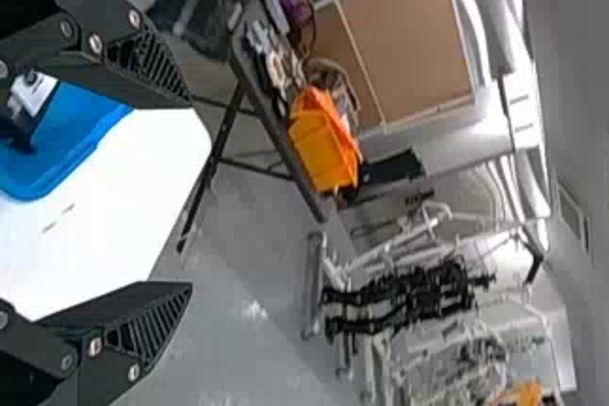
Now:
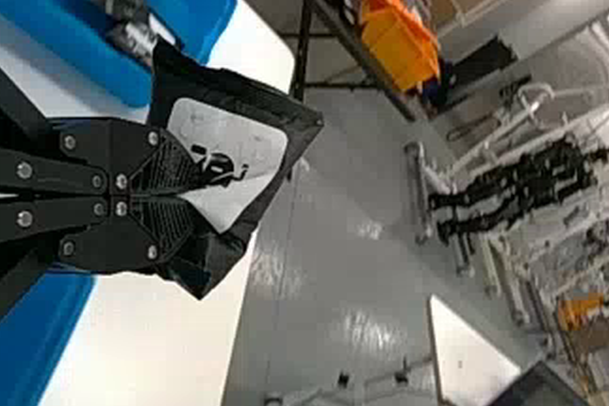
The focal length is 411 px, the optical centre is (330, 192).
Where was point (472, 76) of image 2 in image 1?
[384, 178]
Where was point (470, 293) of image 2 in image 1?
[343, 399]
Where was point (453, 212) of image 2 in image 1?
[343, 309]
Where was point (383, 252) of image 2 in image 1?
[264, 344]
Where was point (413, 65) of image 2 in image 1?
[333, 169]
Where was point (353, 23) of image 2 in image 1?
[284, 115]
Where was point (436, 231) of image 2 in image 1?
[323, 327]
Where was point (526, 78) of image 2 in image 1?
[430, 193]
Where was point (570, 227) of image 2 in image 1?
[447, 340]
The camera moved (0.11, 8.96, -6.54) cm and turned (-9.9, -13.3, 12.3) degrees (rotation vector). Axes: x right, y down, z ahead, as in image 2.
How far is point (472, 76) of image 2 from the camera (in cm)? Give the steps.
Match in image 1: (384, 178)
Lens distortion: small
Without the rotation = (384, 178) rotated by (9.9, 13.3, -12.3) degrees = (475, 80)
Shift in y = 80 - 76 = 4 px, too small to triangulate
Depth ≈ 492.3 cm
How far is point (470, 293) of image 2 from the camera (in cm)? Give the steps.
Match in image 1: (343, 399)
Lens distortion: small
Without the rotation = (343, 399) rotated by (9.9, 13.3, -12.3) degrees = (472, 306)
Shift in y = 306 - 293 = 13 px
Pixels from centre = 306 - 192 = 114 px
Depth = (focal length × move down - pixels from centre × move ahead) / shift = (411 × 8.96 - 114 × (-6.54)) / 13 = (3682.56 - (-745.56)) / 13 = 4428.12 / 13 = 340.6 cm
